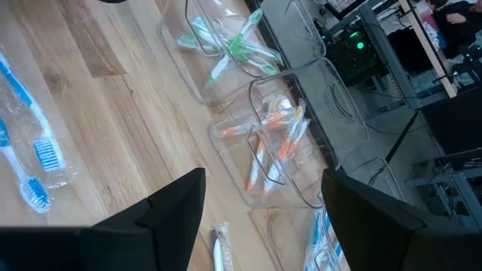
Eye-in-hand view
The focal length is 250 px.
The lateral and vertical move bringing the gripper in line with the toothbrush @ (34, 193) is 18 cm left and 6 cm down.
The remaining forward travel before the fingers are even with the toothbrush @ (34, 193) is 8 cm.
